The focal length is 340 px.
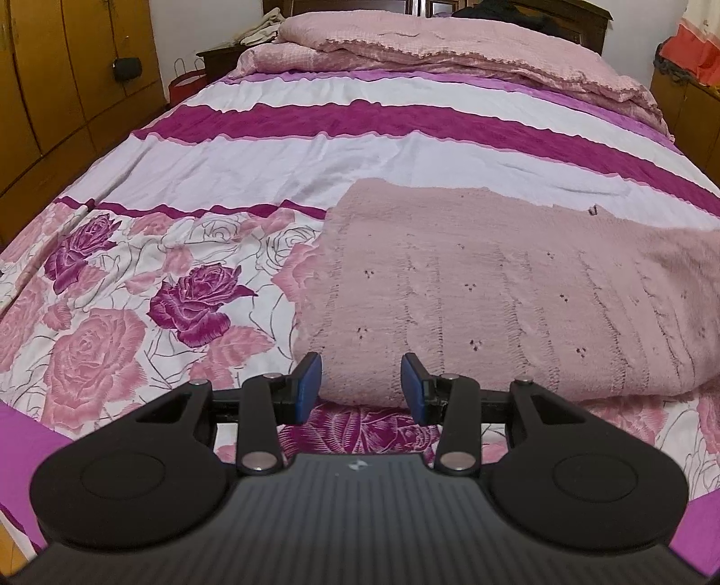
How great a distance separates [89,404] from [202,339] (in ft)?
0.363

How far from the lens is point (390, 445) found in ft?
0.589

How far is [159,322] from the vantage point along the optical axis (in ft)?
0.765

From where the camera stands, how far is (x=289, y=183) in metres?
0.358

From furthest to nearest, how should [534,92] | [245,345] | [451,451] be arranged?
[534,92], [245,345], [451,451]

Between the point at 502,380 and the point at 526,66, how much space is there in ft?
3.588

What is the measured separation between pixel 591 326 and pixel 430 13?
1938 mm

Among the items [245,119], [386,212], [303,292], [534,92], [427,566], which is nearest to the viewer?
[427,566]

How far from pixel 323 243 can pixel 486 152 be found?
12.10 inches

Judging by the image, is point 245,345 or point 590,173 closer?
point 245,345

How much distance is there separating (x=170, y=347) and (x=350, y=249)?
0.534 feet

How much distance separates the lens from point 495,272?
10.15 inches

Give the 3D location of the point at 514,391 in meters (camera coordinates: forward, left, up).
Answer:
(0.089, -0.046, -0.032)

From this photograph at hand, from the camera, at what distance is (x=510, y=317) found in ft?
0.735

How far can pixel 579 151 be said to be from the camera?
1.622 feet

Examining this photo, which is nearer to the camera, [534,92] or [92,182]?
[92,182]

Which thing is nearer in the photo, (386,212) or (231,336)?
(231,336)

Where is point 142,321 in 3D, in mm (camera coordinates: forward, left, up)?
(232, 178, -32)

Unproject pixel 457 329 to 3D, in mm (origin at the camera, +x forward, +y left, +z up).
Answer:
(219, -66, -32)

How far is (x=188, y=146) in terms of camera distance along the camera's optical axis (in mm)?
475

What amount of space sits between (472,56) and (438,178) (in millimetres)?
771

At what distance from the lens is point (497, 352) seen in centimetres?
20.4

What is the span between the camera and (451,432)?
0.071 m
